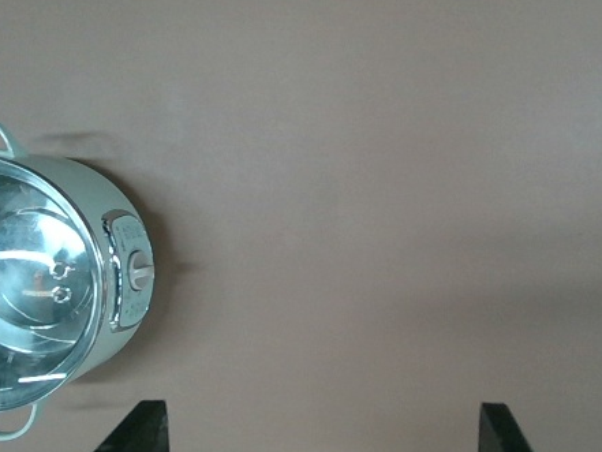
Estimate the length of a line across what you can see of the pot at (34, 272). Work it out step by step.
True size ≈ 25.9 cm
Opposite edges: (34, 156), (34, 421)
Size in the image = 421 − 156 = 265 px
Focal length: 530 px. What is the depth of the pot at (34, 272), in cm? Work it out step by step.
Distance = focal length × true size ÷ size in the image = 530 × 25.9 ÷ 265 = 51.8 cm
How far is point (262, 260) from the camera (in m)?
0.62
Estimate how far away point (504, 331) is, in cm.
63.1
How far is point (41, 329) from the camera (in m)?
0.54
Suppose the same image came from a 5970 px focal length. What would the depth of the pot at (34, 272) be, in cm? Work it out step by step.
Distance = focal length × true size ÷ size in the image = 5970 × 25.9 ÷ 265 = 583.5 cm
